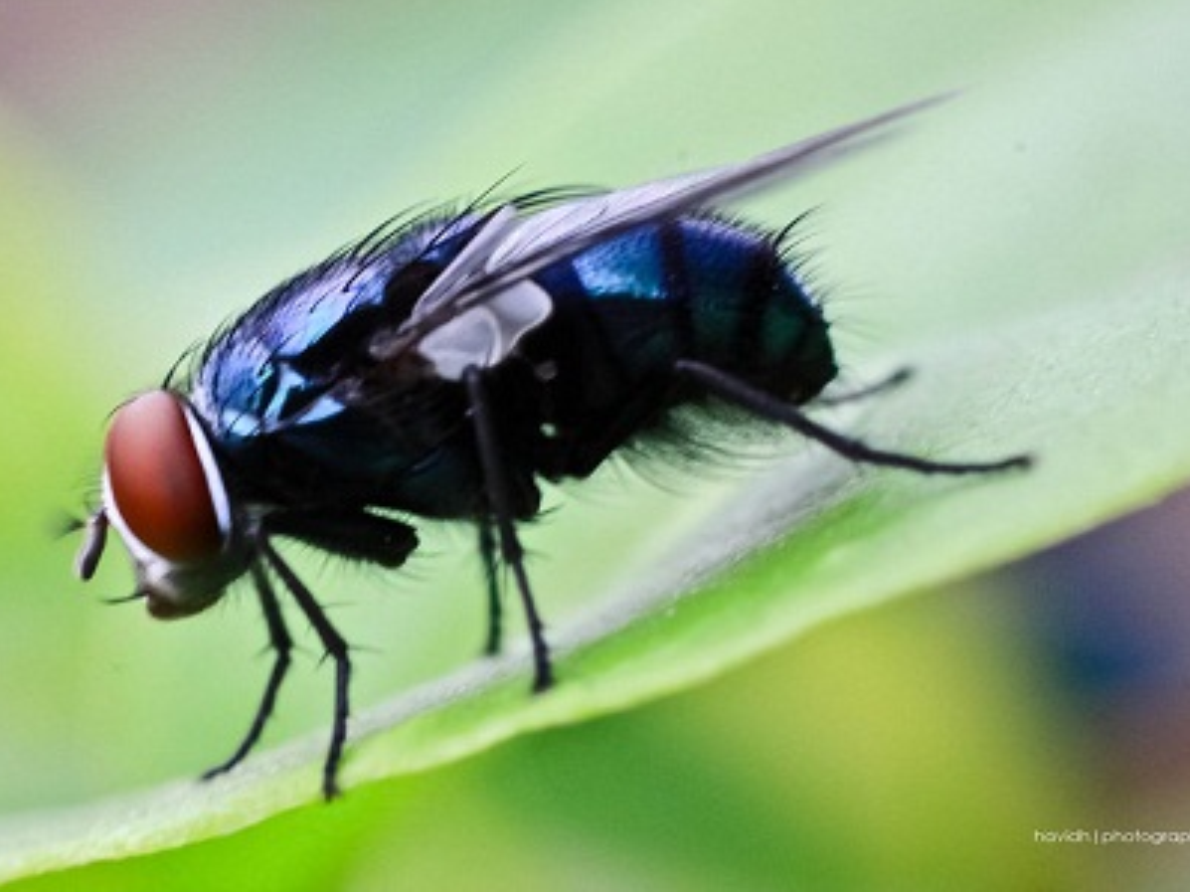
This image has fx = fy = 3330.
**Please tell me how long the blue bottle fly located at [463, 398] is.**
0.012 meters

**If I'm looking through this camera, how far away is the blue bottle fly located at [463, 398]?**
0.042 meters

